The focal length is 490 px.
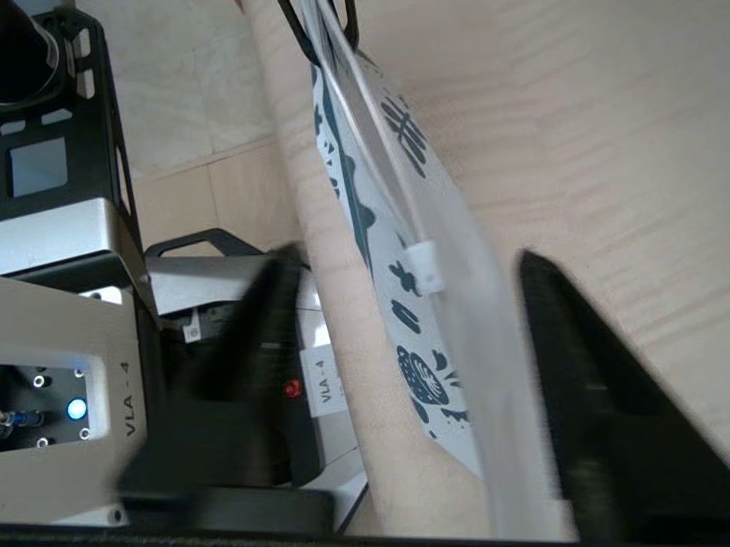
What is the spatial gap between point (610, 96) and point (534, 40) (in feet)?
0.162

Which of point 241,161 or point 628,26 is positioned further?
point 241,161

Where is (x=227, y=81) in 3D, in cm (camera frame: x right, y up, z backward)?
(-34.2, 47.9, -122.3)

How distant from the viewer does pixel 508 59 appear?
0.836 ft

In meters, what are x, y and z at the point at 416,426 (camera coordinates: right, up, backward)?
(0.023, -0.069, -0.222)

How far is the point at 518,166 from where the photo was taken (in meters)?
0.241

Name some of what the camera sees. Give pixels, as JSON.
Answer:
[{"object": "white slider", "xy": [425, 267]}, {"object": "bag", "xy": [368, 221]}]

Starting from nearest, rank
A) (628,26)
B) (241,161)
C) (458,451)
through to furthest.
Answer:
(458,451), (628,26), (241,161)

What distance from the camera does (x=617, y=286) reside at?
8.72 inches

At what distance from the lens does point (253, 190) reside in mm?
1141

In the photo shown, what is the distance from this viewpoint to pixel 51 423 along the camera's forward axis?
0.432 m

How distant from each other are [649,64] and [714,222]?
86 millimetres

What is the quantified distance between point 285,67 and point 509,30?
0.124 m

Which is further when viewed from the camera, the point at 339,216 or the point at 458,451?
the point at 339,216

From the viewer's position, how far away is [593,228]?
0.229 m

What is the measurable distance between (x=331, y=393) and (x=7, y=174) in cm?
48.6

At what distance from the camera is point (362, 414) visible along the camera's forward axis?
9.34 inches

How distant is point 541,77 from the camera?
0.250 m
